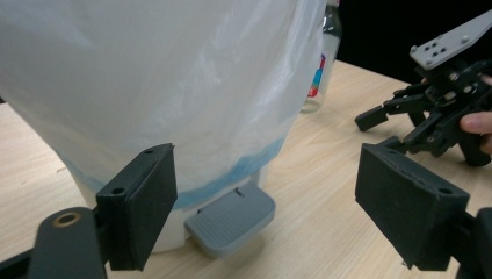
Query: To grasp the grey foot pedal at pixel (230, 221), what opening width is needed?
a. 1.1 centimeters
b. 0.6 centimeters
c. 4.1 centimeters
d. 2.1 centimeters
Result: c.
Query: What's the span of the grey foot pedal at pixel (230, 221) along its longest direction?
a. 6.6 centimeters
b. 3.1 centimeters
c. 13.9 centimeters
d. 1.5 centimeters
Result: a.
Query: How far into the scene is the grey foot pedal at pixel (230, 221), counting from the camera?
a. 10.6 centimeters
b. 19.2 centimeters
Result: b.
